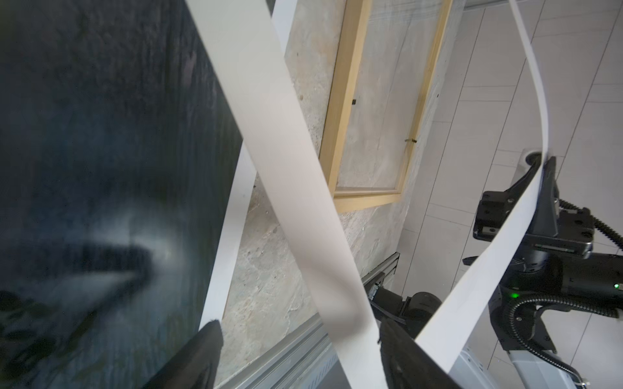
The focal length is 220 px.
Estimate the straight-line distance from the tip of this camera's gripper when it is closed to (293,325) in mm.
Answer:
162

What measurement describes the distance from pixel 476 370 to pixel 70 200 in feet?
1.902

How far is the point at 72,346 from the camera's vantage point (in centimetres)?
8.5

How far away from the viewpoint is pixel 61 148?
7.1 centimetres

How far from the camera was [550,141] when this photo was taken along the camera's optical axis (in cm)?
55.8

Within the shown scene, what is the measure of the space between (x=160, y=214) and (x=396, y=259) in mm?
736

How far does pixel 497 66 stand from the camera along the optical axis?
61.0 cm

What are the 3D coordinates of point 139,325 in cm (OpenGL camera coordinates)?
(-7.8, -5.3, -10.5)

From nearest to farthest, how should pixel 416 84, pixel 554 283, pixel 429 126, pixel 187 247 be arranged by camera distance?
pixel 187 247, pixel 554 283, pixel 416 84, pixel 429 126

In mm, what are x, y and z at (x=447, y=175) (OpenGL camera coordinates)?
(456, 90, -672)

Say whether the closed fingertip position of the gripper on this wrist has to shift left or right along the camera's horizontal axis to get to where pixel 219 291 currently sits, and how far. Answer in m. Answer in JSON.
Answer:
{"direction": "left", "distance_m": 0.052}

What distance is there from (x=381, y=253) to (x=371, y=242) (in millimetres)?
116

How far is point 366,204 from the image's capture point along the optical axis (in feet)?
0.990

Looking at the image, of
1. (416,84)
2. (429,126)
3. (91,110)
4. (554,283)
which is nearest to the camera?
(91,110)

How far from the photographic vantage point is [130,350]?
0.342 feet

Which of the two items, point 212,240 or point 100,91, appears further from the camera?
point 212,240

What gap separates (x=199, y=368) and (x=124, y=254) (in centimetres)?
5.6

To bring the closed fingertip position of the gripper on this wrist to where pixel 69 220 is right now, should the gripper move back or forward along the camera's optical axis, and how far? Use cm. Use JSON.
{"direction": "back", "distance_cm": 1.8}

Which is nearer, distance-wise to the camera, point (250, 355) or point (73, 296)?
point (73, 296)

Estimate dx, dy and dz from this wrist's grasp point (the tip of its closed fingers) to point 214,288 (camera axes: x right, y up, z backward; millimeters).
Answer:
(-53, 4, -42)

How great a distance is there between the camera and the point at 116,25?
0.244 feet

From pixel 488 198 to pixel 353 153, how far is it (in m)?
0.235

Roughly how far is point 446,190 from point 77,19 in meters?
0.802

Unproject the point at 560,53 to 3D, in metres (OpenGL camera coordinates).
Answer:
(0.652, 0.363, -0.548)

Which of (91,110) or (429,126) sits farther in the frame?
(429,126)

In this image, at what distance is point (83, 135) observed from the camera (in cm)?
7.4

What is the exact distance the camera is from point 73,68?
69mm
